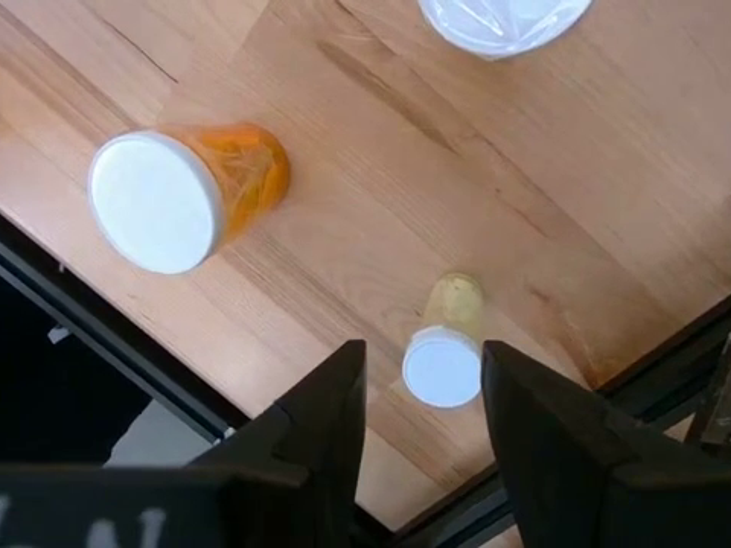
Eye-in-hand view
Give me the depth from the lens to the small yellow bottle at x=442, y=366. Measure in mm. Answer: about 153 millimetres
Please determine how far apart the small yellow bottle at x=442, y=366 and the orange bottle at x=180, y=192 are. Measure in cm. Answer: about 9 centimetres
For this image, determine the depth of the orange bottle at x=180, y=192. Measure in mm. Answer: about 146 millimetres
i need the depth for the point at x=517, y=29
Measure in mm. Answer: about 112 millimetres
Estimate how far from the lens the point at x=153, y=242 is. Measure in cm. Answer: about 16 centimetres
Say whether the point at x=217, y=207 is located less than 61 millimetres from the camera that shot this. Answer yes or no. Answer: no
